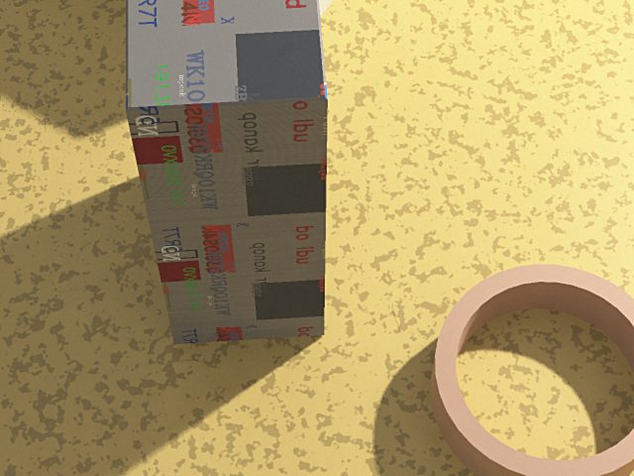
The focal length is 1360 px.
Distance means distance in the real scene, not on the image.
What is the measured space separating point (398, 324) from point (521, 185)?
88mm

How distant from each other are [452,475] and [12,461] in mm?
173

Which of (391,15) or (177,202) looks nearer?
(177,202)

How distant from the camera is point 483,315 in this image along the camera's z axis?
555mm

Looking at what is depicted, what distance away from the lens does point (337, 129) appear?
0.613 m

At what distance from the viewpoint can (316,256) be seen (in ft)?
1.649

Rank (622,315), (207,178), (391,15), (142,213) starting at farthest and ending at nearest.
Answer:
(391,15) > (142,213) > (622,315) > (207,178)

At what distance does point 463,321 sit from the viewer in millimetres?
538

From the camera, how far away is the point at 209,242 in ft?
1.602

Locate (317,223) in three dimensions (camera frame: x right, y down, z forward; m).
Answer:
(0.000, -0.005, 0.482)

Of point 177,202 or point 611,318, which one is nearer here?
point 177,202

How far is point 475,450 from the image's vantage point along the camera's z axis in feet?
1.688

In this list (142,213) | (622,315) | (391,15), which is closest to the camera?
(622,315)

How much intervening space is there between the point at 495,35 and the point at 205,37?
0.804ft

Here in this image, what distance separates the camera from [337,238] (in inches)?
23.02

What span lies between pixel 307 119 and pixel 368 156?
0.182 m

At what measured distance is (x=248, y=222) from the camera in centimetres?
47.8

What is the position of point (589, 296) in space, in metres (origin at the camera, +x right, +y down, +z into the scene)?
(0.110, 0.023, 0.548)

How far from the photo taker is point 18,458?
0.535 metres

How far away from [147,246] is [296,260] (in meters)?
0.102

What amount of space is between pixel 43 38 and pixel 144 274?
0.138 meters

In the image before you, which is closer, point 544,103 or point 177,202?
point 177,202

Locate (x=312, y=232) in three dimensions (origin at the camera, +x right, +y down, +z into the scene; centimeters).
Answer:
(-0.2, -0.2, 48.7)
